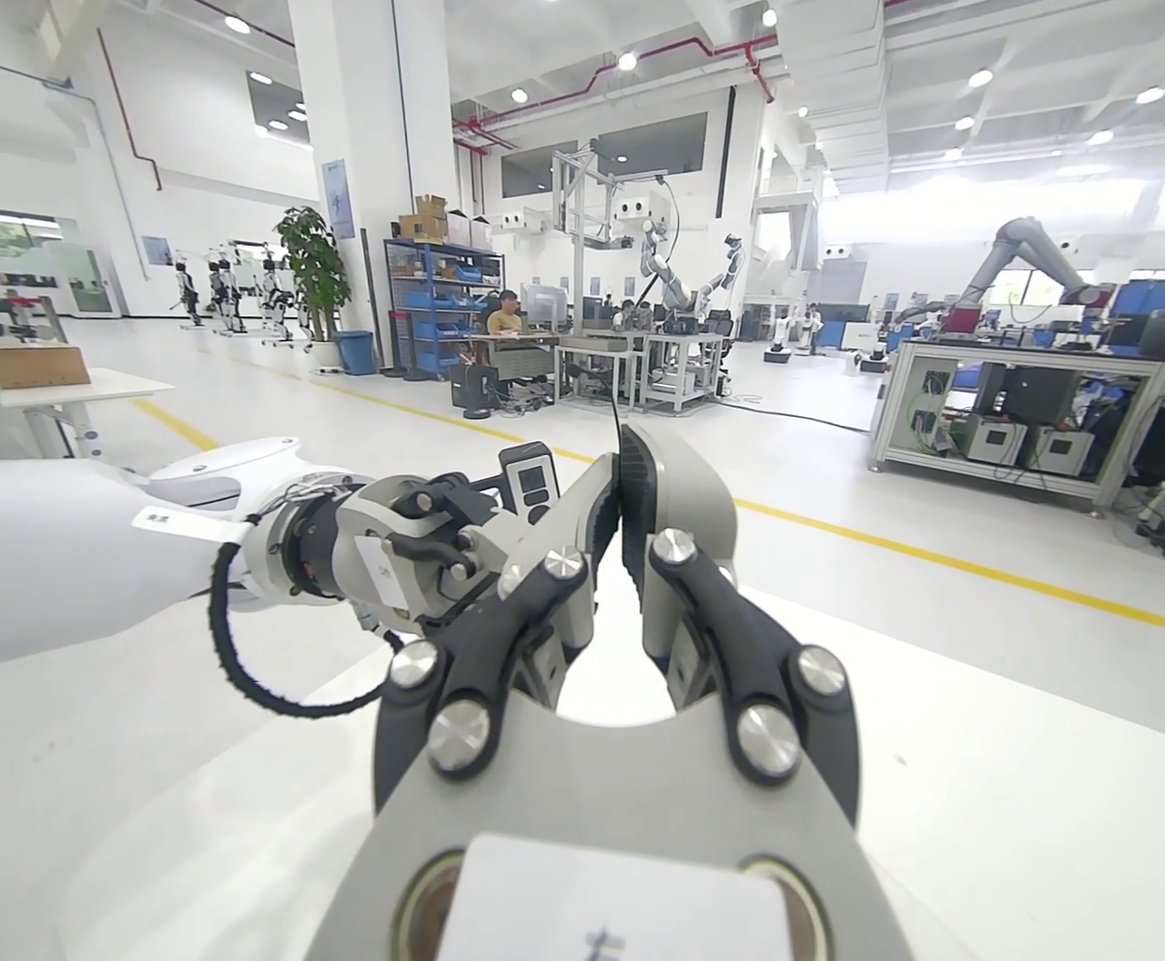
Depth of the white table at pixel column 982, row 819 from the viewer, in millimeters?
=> Seen from the camera, the white table at pixel column 982, row 819 lies at a depth of 338mm.
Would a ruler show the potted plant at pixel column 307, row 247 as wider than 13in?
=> yep
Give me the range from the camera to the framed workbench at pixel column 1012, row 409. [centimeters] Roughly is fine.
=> The framed workbench at pixel column 1012, row 409 lies at roughly 272cm from the camera.
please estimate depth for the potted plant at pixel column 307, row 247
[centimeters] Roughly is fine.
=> The depth of the potted plant at pixel column 307, row 247 is 441cm.
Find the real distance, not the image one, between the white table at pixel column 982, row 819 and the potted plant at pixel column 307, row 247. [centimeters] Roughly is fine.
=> The 3D distance between the white table at pixel column 982, row 819 and the potted plant at pixel column 307, row 247 comes to 604cm.
